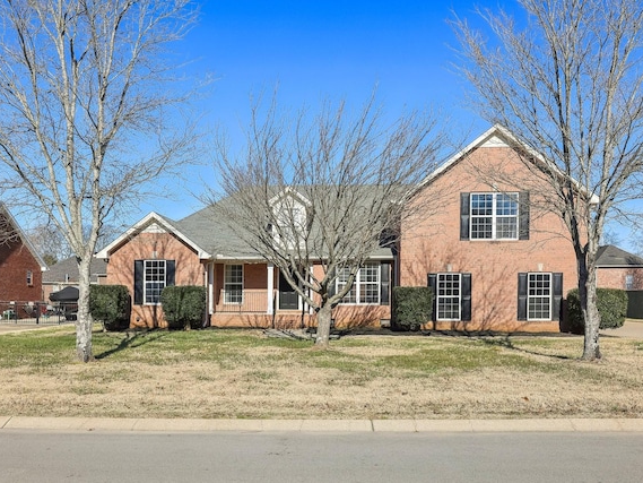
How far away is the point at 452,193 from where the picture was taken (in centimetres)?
2284

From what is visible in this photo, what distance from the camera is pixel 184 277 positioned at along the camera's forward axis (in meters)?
24.1

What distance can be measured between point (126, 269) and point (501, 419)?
18522 millimetres

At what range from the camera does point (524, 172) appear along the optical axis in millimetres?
19410

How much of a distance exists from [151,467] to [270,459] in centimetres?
118

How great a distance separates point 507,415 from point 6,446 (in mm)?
6114

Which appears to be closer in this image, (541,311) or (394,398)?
(394,398)

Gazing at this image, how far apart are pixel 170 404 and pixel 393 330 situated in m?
14.3

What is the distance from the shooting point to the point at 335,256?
16.4 metres

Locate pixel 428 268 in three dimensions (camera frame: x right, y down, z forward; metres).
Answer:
(3.74, 0.95, 23.36)

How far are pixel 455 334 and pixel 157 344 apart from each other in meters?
9.84

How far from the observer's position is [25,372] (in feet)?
41.0

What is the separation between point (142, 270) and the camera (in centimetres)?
2433

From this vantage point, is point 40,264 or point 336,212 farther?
point 40,264

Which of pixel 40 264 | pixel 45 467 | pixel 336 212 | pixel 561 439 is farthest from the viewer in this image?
pixel 40 264

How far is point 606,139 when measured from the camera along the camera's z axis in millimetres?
13406

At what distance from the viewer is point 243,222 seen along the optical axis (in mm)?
16892

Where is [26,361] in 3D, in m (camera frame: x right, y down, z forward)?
(-6.31, 2.56, 14.19)

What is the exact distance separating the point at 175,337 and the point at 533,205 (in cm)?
1117

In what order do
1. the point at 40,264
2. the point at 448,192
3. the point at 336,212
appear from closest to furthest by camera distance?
the point at 336,212, the point at 448,192, the point at 40,264

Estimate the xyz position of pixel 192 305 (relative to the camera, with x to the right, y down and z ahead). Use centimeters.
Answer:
(-442, 221, 2284)

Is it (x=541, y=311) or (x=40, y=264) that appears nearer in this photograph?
(x=541, y=311)

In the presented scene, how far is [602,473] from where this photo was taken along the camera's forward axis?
6.34 meters
